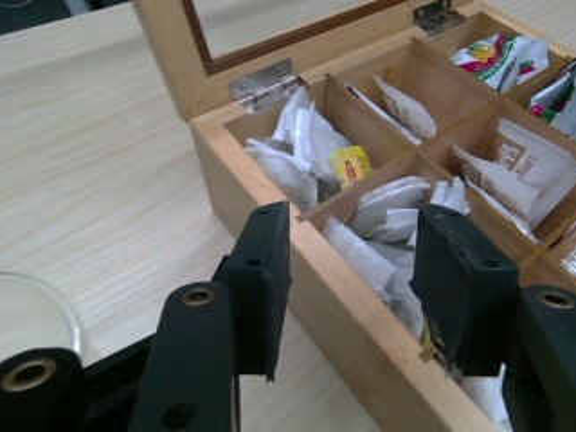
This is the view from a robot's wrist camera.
Range to pixel [2, 67] (cm)?

Roughly 35.1 cm from the viewpoint.

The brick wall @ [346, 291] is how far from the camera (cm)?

I can't tell, because I don't see any brick wall.

The box wall @ [362, 350] is how far from the camera (cm)?

The depth is 14.8 cm.

What is the distance between pixel [485, 76] and pixel [65, 155], measured point to point (cm)?

Straight line: 29.3 cm.

